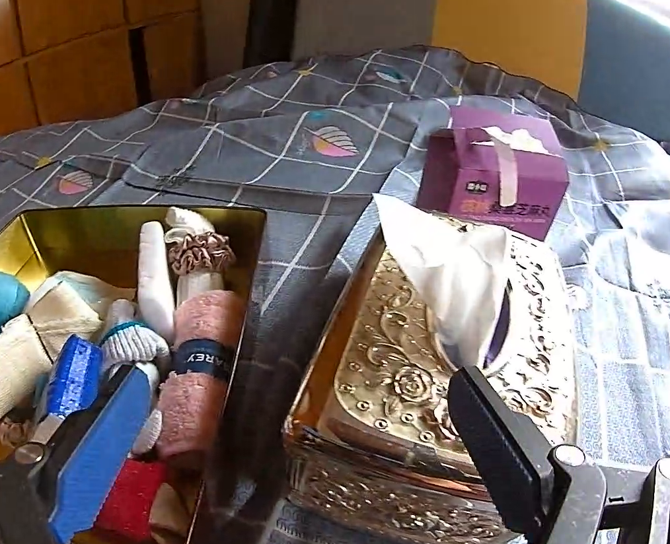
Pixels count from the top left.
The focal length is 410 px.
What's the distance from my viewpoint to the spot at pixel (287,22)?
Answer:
Approx. 0.996 m.
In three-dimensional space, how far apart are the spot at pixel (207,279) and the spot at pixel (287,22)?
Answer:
Approx. 0.999 m.
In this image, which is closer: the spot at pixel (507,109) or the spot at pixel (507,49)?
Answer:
The spot at pixel (507,109).
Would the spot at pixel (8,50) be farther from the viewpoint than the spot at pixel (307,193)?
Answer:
Yes.
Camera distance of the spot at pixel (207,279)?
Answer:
Approx. 0.300 m.
